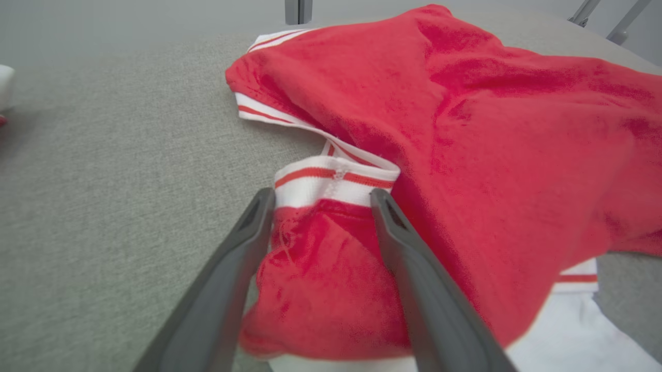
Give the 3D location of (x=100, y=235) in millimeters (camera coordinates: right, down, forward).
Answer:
(-109, 26, 117)

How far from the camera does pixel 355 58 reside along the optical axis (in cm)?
16.6

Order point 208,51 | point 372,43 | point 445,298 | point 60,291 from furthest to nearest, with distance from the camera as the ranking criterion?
point 208,51, point 372,43, point 60,291, point 445,298

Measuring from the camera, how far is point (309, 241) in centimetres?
10.8

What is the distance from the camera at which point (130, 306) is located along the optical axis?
3.99 inches

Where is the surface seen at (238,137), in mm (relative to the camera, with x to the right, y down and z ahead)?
(-57, -27, 158)

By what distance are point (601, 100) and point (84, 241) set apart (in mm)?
331

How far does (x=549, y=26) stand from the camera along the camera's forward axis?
0.33 metres

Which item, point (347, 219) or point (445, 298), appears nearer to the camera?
point (445, 298)

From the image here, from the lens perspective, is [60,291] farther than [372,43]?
No

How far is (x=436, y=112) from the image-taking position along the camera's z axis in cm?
15.6

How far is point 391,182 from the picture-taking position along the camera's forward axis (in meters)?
0.12

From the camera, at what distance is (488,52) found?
20.5 centimetres

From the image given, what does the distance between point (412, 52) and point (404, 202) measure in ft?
0.36

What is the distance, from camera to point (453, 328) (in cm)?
5.7

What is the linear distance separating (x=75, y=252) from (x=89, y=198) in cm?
3.0

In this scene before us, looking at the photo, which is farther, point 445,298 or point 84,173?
point 84,173

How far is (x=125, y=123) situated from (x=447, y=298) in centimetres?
19.9

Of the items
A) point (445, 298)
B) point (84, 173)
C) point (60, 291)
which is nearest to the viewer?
point (445, 298)

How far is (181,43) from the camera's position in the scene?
0.758 ft

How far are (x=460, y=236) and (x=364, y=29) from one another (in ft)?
0.51

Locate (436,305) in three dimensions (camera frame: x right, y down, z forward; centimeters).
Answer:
(2.6, 3.0, 6.1)

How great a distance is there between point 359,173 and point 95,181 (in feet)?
0.46
